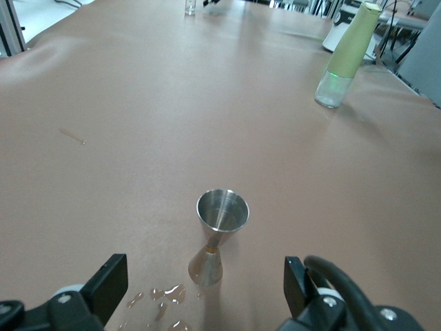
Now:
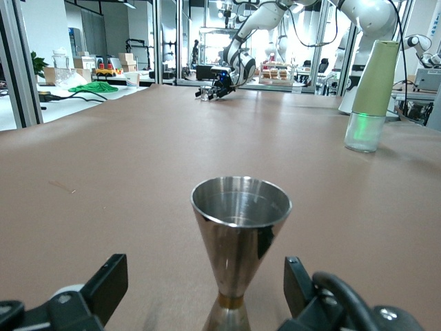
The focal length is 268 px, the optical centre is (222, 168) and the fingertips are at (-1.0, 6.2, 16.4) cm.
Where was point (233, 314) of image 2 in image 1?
[214, 256]
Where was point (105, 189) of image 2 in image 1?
[110, 141]
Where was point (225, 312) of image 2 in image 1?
[208, 254]
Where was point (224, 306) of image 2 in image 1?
[207, 251]
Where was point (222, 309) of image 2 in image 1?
[206, 252]
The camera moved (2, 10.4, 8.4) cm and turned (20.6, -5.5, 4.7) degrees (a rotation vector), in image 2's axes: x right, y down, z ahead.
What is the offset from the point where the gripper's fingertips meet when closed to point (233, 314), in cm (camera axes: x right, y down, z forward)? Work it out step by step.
Match in image 1: (214, 256)
Lens distortion: small
Corrected for the turn = (214, 256) rotated by (-20.6, 5.5, -4.7) degrees = (255, 383)
Shift in y = 383 - 314 = 69 px
Pixels from centre = 383 - 168 = 215 px
Depth = (focal length × move down - pixels from centre × move ahead) / shift = (268 × 10.4 - 215 × 8.4) / 69 = (2787.2 - 1806) / 69 = 981.2 / 69 = 14.2 cm
Right of the camera = (x - centre x) × depth / focal length = (233 - 222) × 14.2 / 268 = 0.6 cm
Down from the camera = (y - centre y) × depth / focal length = (314 - 168) × 14.2 / 268 = 7.7 cm
Offset = (right, down, depth) - fingertips = (0.6, 7.7, 14.2) - (-1.0, 6.2, 16.4) = (1.6, 1.5, -2.2) cm
Between the fingers? maybe
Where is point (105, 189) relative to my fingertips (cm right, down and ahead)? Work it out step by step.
Match in image 1: (110, 141)
Lens distortion: small
Corrected for the turn = (110, 141) rotated by (-20.6, 5.5, -4.7) degrees = (138, 247)
Shift in y = 247 - 189 = 58 px
Pixels from centre = 247 - 168 = 79 px
Depth = (focal length × move down - pixels from centre × move ahead) / shift = (268 × 10.4 - 79 × 8.4) / 58 = (2787.2 - 663.6) / 58 = 2123.6 / 58 = 36.6 cm
Right of the camera ≈ -16.2 cm
Down from the camera ≈ 3.0 cm
Offset = (right, down, depth) - fingertips = (-16.2, 3.0, 36.6) - (-1.0, 6.2, 16.4) = (-15.2, -3.2, 20.2) cm
Between the fingers? no
